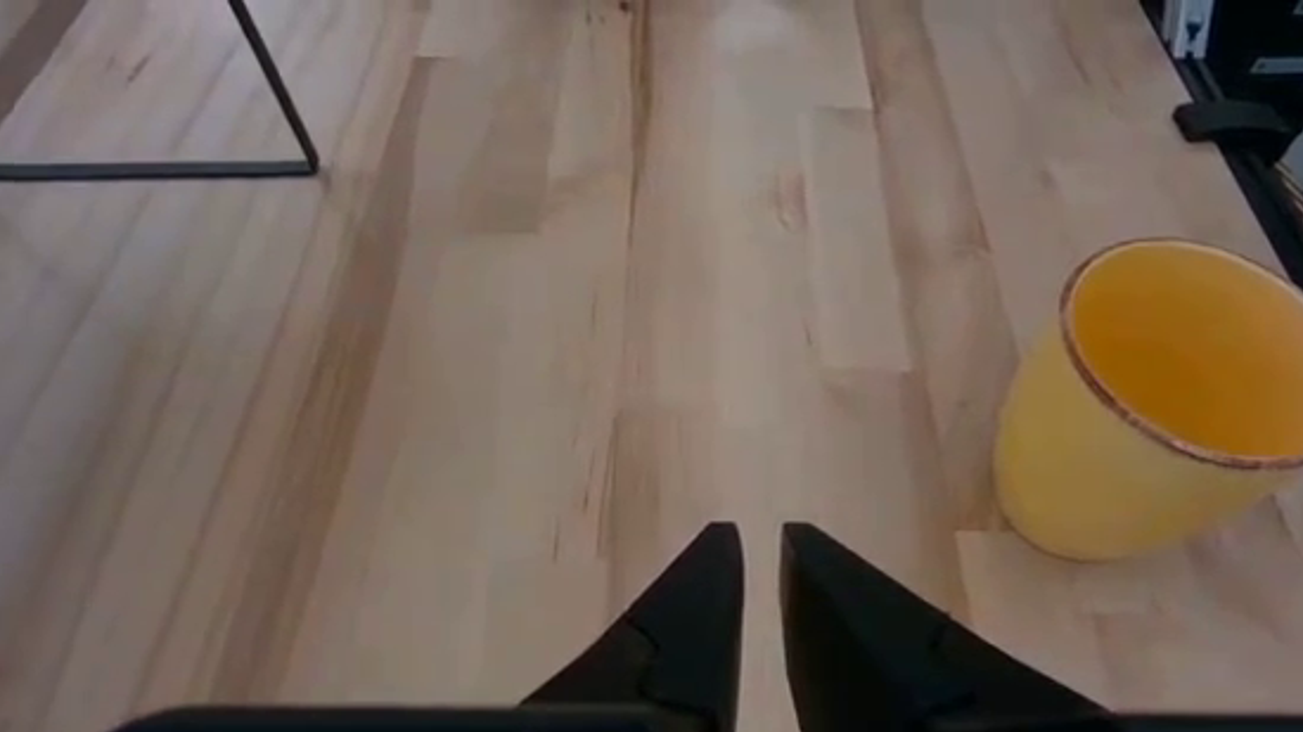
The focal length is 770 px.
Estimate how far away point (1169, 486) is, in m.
0.227
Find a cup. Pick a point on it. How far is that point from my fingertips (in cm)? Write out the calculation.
Where the fingertips would meet: at (773, 569), depth: about 11.0 cm
Cup: at (1188, 389), depth: about 27.9 cm
Ahead = object depth - fingertip depth = 27.9 - 11.0 = 16.9 cm
Right of the fingertips: about 16.8 cm
Down from the fingertips: about -3.6 cm
Total distance = sqrt(ahead^2 + right^2 + down^2) = sqrt(16.9^2 + 16.8^2 + (-3.6)^2) = 24.1 cm
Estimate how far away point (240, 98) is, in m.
0.452
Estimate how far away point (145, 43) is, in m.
0.480
